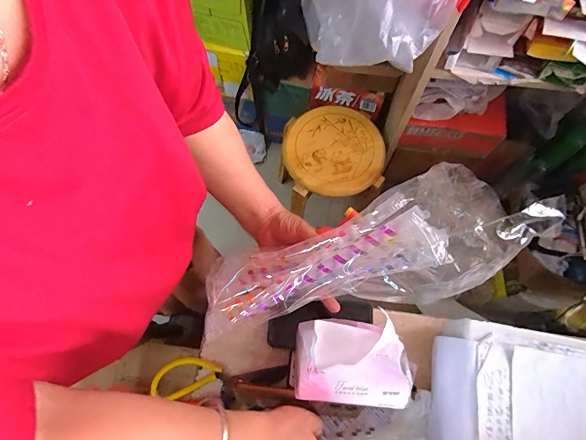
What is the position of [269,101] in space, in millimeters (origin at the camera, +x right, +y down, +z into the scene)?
(-85, -421, 1292)

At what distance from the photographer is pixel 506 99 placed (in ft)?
3.175

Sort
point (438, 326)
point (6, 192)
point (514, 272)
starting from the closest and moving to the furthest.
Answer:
1. point (6, 192)
2. point (438, 326)
3. point (514, 272)

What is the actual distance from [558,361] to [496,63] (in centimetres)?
59.6

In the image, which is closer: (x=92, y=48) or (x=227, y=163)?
(x=92, y=48)

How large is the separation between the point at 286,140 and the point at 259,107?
0.375 meters

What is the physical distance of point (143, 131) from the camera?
0.845ft

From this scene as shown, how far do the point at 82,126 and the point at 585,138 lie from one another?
4.086 feet

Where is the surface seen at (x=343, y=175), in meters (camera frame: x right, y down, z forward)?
(0.136, -0.120, 0.987)

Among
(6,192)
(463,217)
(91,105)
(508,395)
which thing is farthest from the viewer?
(508,395)

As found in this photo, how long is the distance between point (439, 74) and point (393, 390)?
0.668m

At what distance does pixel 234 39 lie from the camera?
1.059 m

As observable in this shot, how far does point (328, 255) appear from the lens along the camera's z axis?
1.230 ft

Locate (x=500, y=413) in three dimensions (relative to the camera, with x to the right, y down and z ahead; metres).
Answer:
(0.238, 0.222, 0.418)

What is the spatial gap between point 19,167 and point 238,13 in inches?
38.24

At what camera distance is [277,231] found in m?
0.488

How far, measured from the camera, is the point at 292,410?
16.32 inches

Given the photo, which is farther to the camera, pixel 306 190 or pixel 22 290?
pixel 306 190

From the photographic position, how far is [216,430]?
351mm

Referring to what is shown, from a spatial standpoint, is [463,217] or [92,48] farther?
[463,217]

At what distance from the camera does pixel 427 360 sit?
1.696 feet

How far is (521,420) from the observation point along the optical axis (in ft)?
1.376

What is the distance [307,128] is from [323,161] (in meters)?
0.120
